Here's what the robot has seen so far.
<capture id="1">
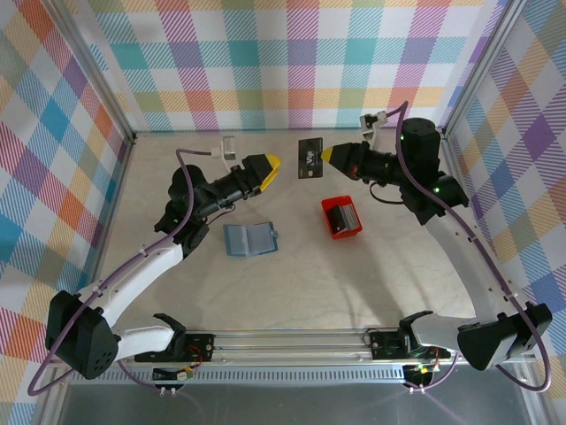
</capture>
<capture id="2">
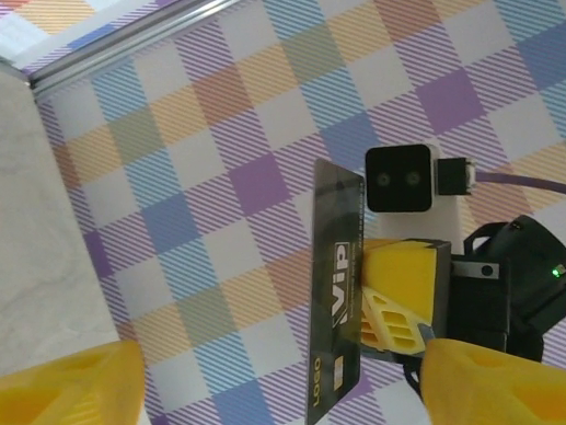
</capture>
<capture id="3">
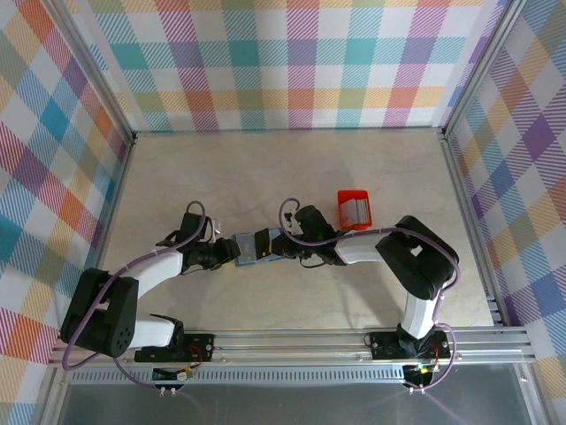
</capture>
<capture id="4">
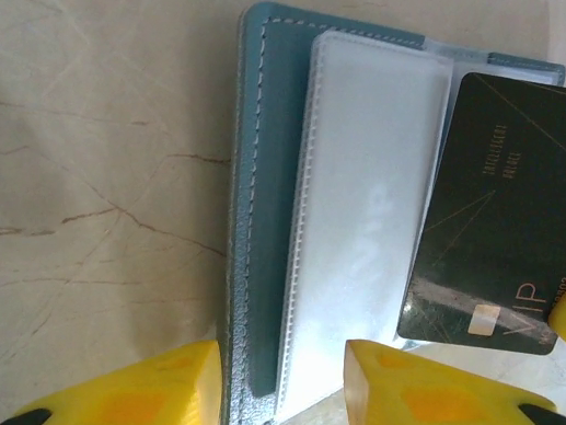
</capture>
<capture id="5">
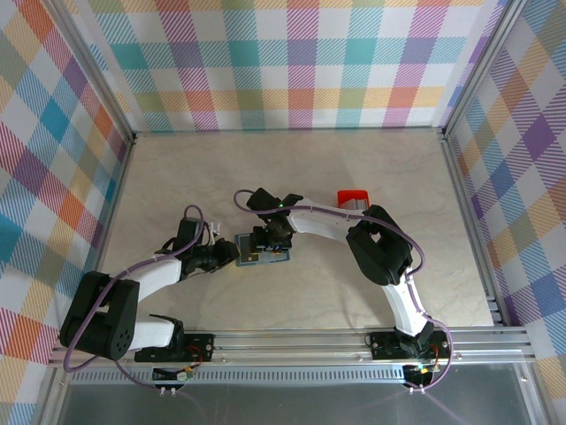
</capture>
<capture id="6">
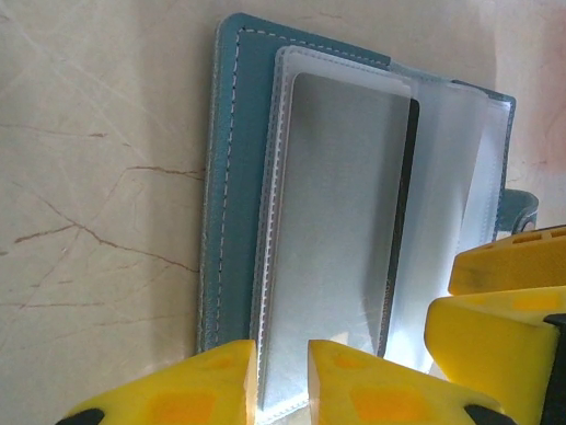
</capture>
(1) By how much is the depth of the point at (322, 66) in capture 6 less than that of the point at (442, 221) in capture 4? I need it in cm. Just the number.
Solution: 2.9
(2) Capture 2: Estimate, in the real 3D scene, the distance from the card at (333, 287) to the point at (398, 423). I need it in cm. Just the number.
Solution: 66.4
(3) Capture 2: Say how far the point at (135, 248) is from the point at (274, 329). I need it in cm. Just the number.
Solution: 28.9
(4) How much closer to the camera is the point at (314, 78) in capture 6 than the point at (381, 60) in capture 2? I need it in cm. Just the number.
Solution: 63.4
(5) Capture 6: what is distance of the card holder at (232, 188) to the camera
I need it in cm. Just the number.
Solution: 9.6
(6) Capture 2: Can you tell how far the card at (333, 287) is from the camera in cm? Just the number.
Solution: 15.4
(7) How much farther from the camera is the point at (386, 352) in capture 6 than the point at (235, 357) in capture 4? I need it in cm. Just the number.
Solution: 4.9
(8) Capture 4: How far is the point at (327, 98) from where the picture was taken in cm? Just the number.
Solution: 9.1
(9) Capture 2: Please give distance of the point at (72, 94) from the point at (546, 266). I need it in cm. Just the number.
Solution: 81.5
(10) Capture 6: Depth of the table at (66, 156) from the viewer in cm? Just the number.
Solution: 7.7
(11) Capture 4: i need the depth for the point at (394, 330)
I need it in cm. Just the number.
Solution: 13.8
